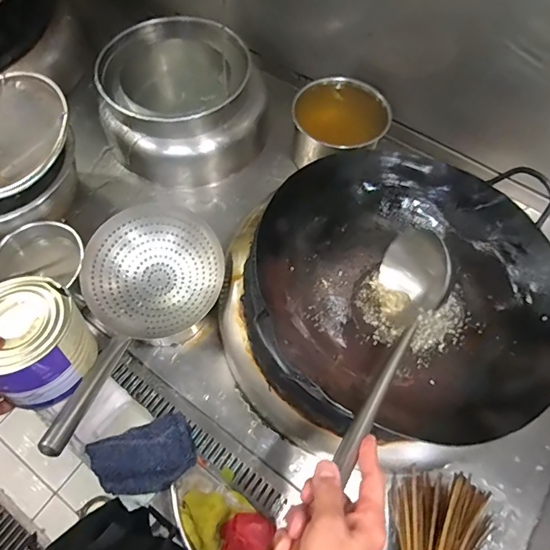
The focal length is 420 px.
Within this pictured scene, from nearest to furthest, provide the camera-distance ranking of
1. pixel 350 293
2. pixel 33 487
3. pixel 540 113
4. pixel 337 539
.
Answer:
pixel 337 539, pixel 350 293, pixel 540 113, pixel 33 487

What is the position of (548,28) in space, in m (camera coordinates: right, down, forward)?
(0.557, -0.506, 0.912)

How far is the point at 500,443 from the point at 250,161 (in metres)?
0.717

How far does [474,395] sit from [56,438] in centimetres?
54.4

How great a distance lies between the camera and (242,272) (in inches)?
27.84

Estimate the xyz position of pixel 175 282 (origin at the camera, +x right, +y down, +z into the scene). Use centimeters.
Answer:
(-18.2, 1.4, 76.0)

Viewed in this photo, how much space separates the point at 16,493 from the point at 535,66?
1767 millimetres

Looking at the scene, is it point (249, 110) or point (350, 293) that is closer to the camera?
point (350, 293)

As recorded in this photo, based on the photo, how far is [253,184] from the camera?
0.952 meters

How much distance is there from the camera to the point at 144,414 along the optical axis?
64.0cm

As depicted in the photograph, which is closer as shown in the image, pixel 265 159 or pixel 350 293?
pixel 350 293

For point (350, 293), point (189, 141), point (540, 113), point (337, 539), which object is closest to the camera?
point (337, 539)

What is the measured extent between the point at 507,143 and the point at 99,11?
1.079 metres

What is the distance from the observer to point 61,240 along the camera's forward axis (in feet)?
2.537

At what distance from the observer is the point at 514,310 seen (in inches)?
25.27

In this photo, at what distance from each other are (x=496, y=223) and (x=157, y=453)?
0.607 metres

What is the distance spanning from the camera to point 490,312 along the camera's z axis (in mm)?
663

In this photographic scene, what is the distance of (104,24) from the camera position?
3.632ft

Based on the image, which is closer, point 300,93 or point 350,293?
point 350,293

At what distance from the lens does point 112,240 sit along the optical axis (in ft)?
2.417

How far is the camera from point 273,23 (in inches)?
53.04

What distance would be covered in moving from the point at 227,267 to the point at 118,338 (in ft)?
0.699

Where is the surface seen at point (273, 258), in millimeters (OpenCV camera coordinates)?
(-4, -25, 633)
